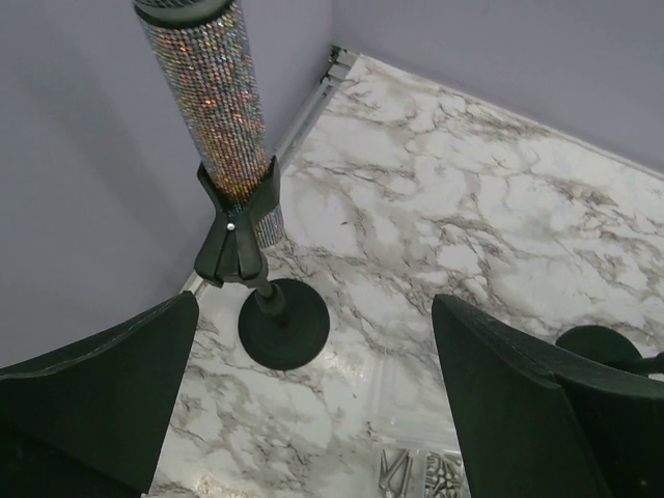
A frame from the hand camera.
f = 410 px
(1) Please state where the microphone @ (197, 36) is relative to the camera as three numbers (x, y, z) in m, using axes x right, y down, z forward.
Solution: (-0.049, -0.078, 0.144)
